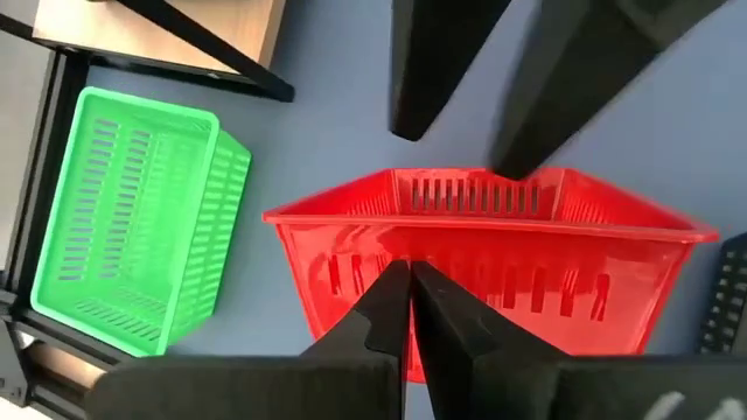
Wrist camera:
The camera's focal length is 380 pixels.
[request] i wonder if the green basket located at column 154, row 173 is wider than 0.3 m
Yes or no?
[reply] no
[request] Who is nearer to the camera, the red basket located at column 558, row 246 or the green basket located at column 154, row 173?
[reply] the red basket
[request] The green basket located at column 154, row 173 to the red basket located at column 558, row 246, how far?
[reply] 0.302 m
